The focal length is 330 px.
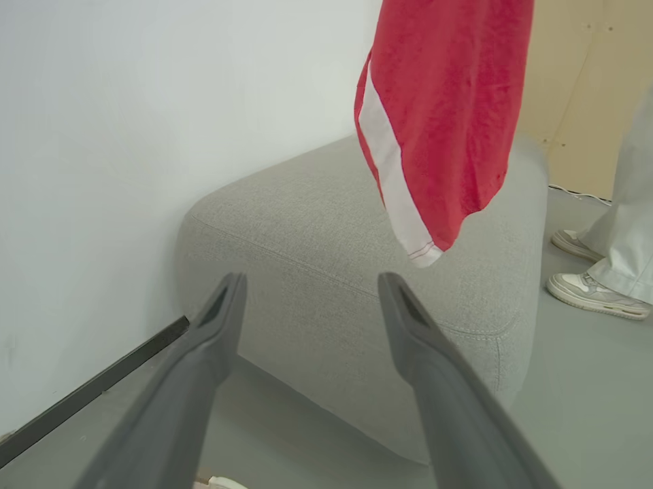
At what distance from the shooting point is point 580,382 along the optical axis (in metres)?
0.719

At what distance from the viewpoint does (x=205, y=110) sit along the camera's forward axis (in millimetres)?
575

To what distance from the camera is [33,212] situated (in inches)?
16.34

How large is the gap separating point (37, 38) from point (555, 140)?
2.002 meters

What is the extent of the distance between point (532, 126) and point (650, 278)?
1187 mm

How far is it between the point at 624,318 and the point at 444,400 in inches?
46.06

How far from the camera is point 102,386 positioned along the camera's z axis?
60.8cm

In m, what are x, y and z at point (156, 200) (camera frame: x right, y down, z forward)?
(-0.290, -0.076, 0.564)

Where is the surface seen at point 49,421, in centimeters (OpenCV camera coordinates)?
(-46.3, 29.8, 53.8)

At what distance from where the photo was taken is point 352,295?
1.345 ft

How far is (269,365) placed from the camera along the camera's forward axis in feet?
1.720

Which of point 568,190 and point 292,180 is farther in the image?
point 568,190

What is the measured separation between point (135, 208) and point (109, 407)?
0.366 m

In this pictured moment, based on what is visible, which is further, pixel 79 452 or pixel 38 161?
pixel 79 452

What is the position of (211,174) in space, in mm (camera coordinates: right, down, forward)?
(-223, -136, 642)

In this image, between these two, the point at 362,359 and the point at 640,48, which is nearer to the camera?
the point at 362,359

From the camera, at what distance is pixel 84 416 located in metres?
0.571

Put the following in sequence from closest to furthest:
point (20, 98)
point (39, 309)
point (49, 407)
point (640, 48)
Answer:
point (20, 98) → point (39, 309) → point (49, 407) → point (640, 48)

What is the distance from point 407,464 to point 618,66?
1855 mm

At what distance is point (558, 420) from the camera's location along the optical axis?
0.641 m

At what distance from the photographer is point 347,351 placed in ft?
1.385

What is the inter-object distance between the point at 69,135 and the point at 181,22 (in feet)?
0.771

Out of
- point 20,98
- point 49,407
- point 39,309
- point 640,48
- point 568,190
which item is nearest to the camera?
point 20,98
